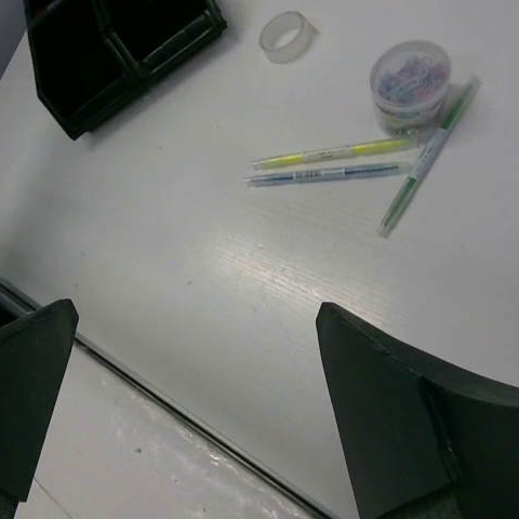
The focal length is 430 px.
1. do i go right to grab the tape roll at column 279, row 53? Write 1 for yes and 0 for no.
1
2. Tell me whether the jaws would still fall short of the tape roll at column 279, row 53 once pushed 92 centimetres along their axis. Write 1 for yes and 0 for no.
0
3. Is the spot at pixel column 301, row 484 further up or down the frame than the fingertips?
down
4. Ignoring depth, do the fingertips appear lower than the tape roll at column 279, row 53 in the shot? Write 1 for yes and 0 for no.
1
